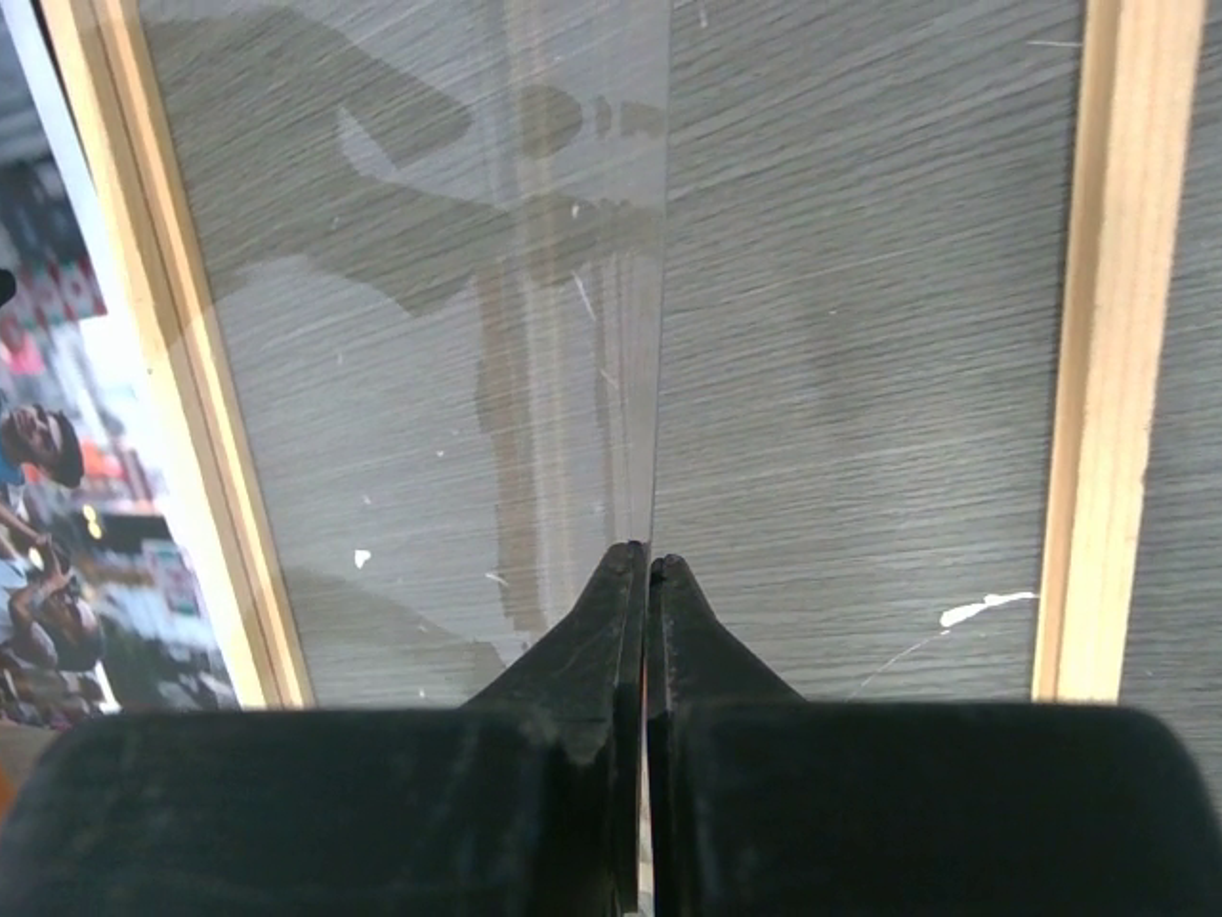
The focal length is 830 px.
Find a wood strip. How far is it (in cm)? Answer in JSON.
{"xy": [1154, 100], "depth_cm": 16.8}
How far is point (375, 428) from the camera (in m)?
0.304
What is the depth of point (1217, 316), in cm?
19.1
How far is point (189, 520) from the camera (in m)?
0.346
